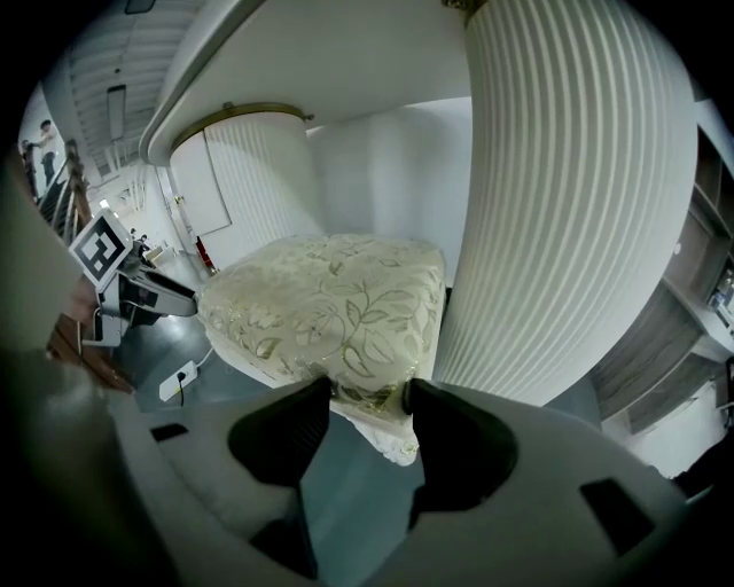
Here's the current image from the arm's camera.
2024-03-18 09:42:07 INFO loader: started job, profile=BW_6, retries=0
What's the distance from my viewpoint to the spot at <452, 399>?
The camera is 2.4 in from the spot at <452, 399>.

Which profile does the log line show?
The log line shows the profile BW_6.

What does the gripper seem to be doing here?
Gripping or moving a cushioned seat

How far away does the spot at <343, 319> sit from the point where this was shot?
Roughly 4.3 in.

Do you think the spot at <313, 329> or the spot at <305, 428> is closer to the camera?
It looks like the spot at <305, 428> is nearer.

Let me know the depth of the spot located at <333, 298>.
Approximately 4.7 in.

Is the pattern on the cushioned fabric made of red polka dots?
No, it's a leafy floral pattern

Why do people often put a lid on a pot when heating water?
A lid keeps heat and steam in, so the water boils sooner.

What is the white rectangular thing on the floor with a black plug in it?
A power strip

